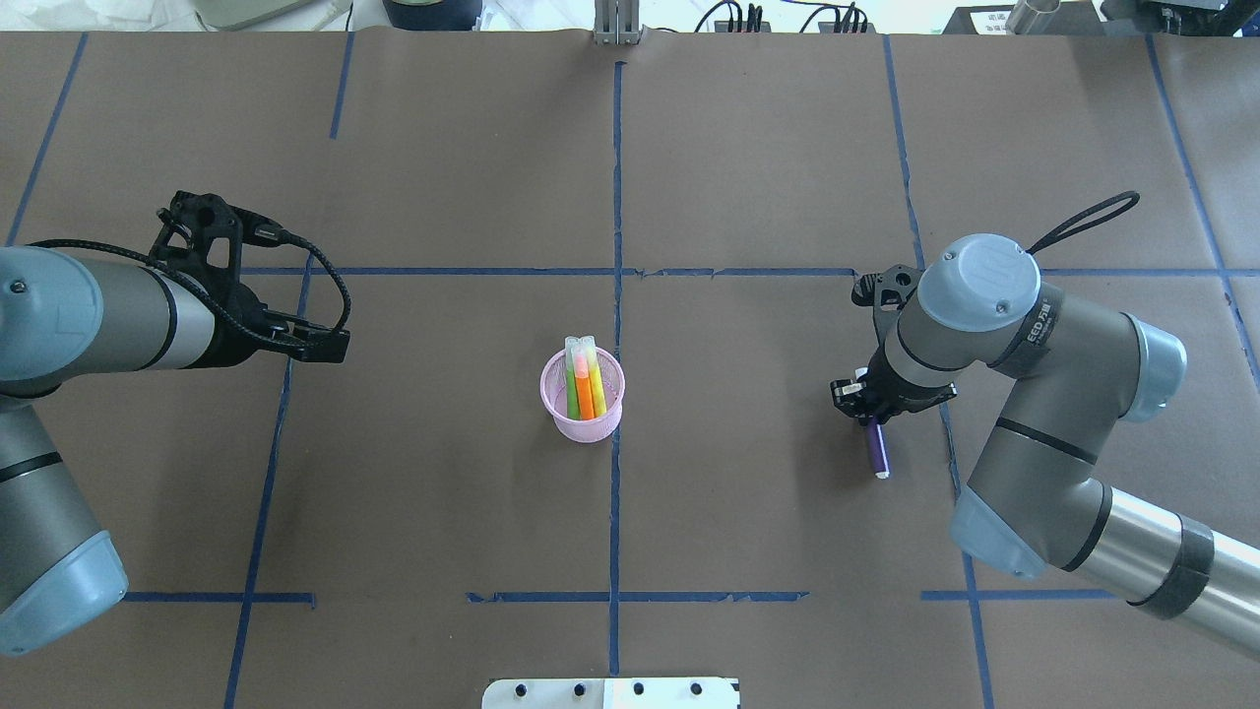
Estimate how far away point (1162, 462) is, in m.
0.820
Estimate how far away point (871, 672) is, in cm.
73.3
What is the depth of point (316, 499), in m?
0.791
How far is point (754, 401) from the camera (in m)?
0.838
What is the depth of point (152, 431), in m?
0.818
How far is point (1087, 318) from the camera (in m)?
0.517
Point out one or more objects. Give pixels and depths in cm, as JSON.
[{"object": "aluminium frame post", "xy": [614, 22], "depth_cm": 99.4}, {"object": "orange black connector strip", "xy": [741, 25], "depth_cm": 112.5}, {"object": "small metal cup", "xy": [1028, 17], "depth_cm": 107.4}]
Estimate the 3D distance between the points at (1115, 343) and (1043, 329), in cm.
4.9
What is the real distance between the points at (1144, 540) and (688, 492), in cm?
42.8
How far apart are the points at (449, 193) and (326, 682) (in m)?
0.607
